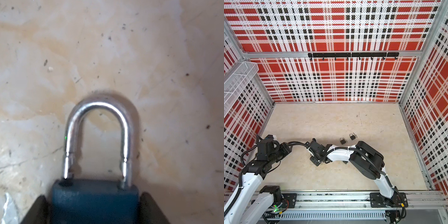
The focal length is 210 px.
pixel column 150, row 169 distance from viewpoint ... 104 millimeters
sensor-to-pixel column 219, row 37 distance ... 105 millimeters
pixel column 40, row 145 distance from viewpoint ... 100 millimeters
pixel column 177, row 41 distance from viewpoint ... 103 millimeters
